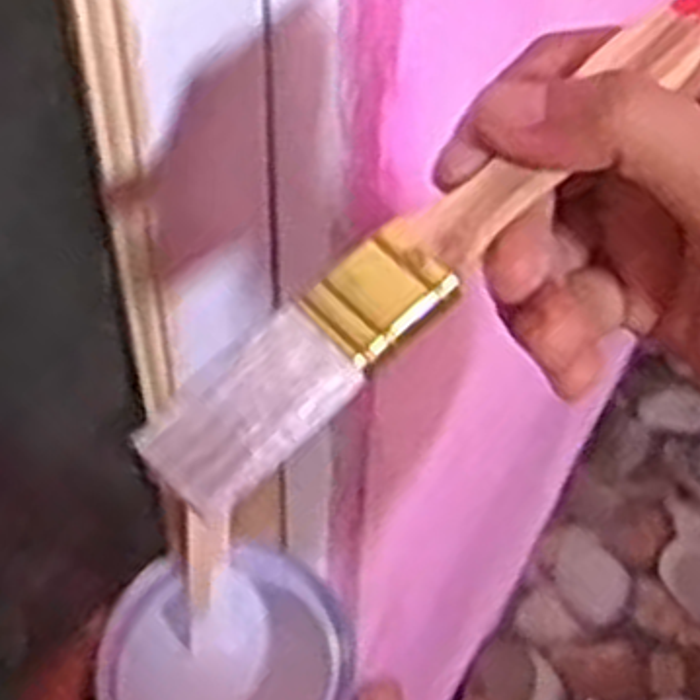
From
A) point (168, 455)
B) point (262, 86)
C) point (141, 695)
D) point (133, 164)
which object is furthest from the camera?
point (262, 86)

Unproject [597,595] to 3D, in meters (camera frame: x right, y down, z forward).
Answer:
(0.268, 0.264, 1.622)

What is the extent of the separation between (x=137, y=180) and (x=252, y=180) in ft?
0.26

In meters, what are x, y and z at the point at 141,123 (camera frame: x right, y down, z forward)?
(-0.052, -0.057, 0.377)

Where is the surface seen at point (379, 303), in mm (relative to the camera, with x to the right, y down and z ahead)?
(6, -10, 309)

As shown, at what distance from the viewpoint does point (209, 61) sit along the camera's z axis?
1.288 feet

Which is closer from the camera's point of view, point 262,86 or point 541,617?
point 262,86

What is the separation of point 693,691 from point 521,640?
7.40 inches

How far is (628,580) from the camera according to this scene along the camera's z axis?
1.63 metres

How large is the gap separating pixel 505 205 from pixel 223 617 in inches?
4.61

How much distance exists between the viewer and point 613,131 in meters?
0.31

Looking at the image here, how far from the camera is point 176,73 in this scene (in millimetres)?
378

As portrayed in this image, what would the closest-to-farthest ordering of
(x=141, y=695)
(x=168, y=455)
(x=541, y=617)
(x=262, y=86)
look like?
1. (x=168, y=455)
2. (x=141, y=695)
3. (x=262, y=86)
4. (x=541, y=617)

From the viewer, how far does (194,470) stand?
0.970 ft

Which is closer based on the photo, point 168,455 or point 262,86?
point 168,455

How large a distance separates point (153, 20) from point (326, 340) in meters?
0.10

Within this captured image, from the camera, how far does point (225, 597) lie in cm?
35.5

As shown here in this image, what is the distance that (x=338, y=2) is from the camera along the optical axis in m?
0.46

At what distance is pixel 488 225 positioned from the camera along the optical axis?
0.32m

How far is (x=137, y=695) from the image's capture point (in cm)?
35.1

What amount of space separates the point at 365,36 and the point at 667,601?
1260 mm

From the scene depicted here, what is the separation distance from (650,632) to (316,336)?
1.38m
